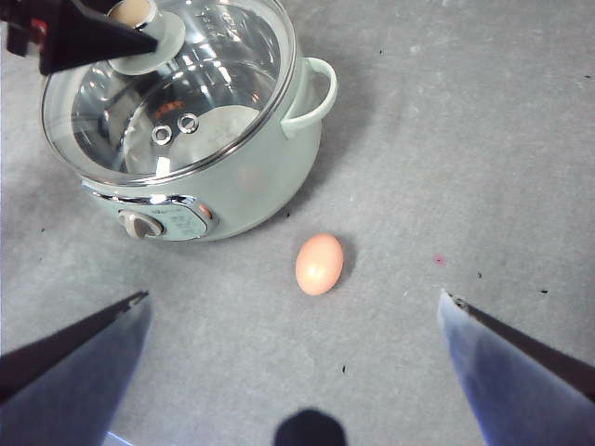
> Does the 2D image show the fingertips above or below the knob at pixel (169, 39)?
below
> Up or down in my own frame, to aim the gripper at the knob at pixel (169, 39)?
up
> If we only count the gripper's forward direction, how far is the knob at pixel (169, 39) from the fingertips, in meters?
0.257 m
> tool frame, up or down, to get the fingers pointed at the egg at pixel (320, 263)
down
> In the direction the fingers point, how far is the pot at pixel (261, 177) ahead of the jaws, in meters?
0.241 m
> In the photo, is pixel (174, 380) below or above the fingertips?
below
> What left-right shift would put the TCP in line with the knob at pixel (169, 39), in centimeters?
10.9 cm left
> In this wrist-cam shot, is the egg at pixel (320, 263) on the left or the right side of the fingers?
right
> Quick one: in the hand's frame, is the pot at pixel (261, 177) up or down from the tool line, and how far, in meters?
0.024 m down
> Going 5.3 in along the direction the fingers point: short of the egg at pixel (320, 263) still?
yep
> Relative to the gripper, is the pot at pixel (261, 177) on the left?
yep
